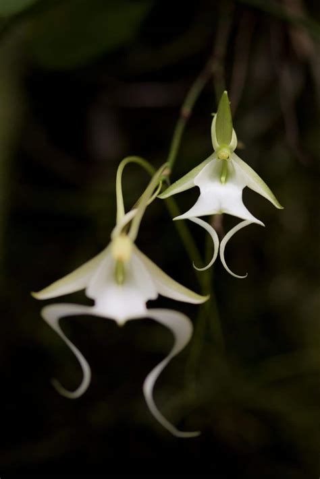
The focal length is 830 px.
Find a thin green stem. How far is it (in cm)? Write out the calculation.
Location: (187, 112)
Opposite edges: (168, 174), (210, 60)
Apparent size = sqrt((210 - 168)^2 + (174 - 60)^2) = 121 px
Real size: about 4.3 cm
Depth = focal length * real size / apparent size = 830 * 4.3 / 121 = 29.5 cm
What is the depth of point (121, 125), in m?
0.413
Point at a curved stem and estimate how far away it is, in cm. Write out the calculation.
Location: (119, 181)
Opposite edges: (116, 221), (138, 156)
Apparent size = sqrt((138 - 116)^2 + (221 - 156)^2) = 69 px
Real size: about 1.8 cm
Depth = focal length * real size / apparent size = 830 * 1.8 / 69 = 21.7 cm
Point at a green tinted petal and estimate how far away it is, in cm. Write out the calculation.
Location: (72, 279)
Opposite edges: (36, 298), (108, 248)
Apparent size = sqrt((108 - 36)^2 + (298 - 248)^2) = 88 px
Real size: about 2.2 cm
Depth = focal length * real size / apparent size = 830 * 2.2 / 88 = 20.8 cm
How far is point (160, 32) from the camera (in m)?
0.386
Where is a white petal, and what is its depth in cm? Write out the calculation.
Location: (179, 343)
Opposite edges: (163, 426), (171, 310)
Apparent size = sqrt((171 - 163)^2 + (426 - 310)^2) = 116 px
Real size: about 2.8 cm
Depth = focal length * real size / apparent size = 830 * 2.8 / 116 = 20.0 cm
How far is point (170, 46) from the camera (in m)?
0.388
